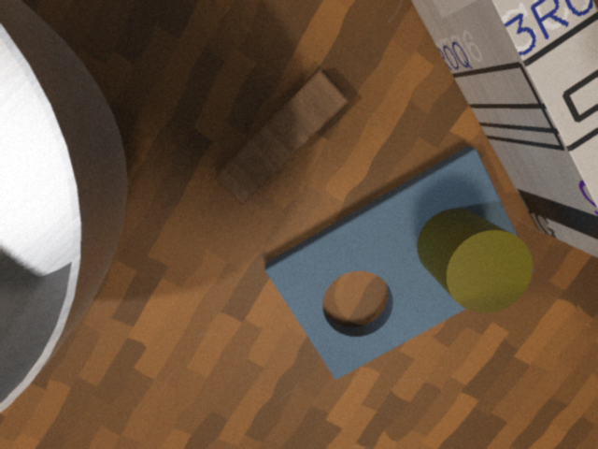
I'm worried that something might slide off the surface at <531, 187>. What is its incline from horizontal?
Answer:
Approximately 90 degrees
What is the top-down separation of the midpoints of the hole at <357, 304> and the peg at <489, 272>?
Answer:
Approximately 0.044 metres
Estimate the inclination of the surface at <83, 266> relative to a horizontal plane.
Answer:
Approximately 90 degrees
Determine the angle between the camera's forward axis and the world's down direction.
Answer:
Approximately 15 degrees
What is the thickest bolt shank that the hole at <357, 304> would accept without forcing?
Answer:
Approximately 0.029 metres
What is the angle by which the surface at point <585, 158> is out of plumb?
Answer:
Approximately 90 degrees
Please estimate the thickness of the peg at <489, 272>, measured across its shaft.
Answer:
Approximately 0.029 metres
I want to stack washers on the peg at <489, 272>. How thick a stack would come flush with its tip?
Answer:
Approximately 0.032 metres
